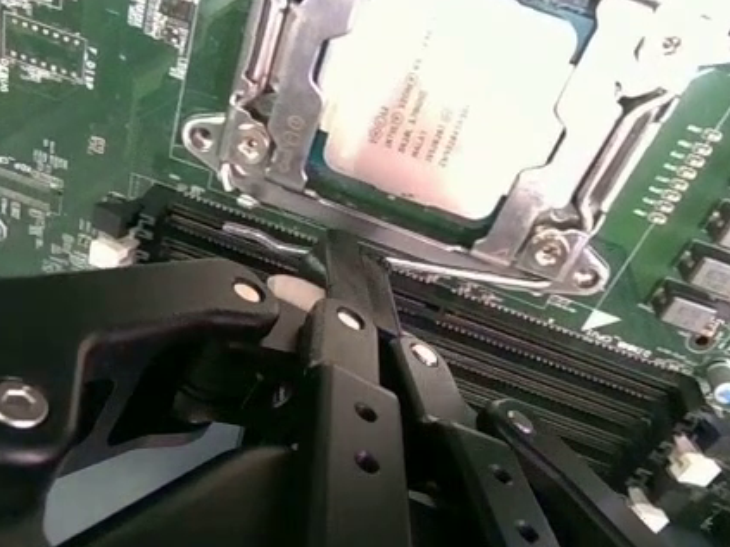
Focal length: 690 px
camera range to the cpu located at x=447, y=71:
0.14 m
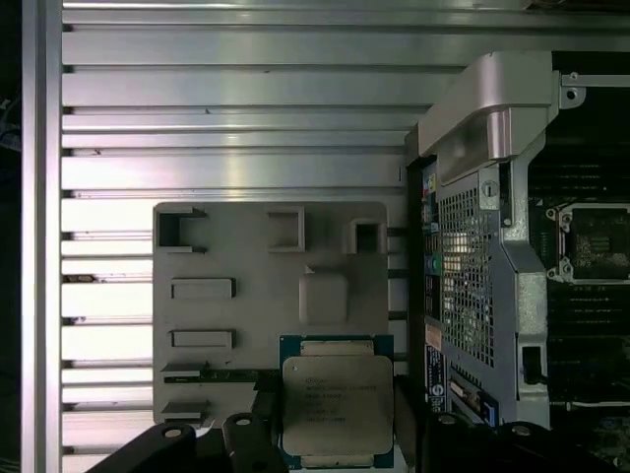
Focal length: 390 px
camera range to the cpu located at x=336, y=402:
0.15 m
